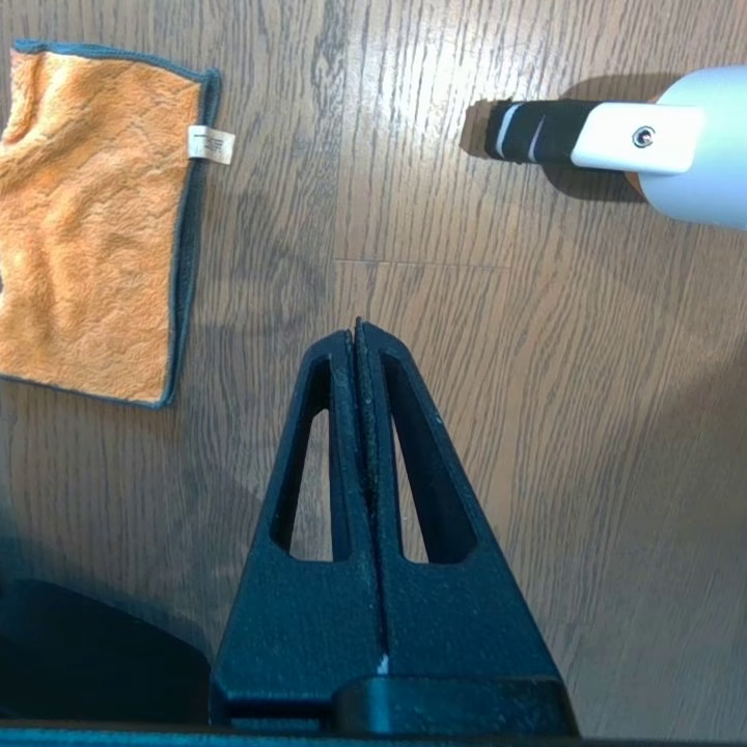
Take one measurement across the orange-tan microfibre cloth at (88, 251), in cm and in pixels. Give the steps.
Real size ≈ 23.6 cm
Opposite edges: (71, 389), (114, 48)
Size in the image = √((114 − 71)² + (389 − 48)²) = 344 px
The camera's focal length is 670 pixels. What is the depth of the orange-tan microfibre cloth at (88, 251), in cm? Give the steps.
Depth = focal length × real size / size in the image = 670 × 23.6 / 344 = 46.0 cm
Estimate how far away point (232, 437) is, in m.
0.521
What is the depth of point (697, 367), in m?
0.501
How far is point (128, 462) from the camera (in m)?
0.531
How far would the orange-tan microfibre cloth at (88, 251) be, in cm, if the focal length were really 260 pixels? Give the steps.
Depth = focal length × real size / size in the image = 260 × 23.6 / 344 = 17.8 cm
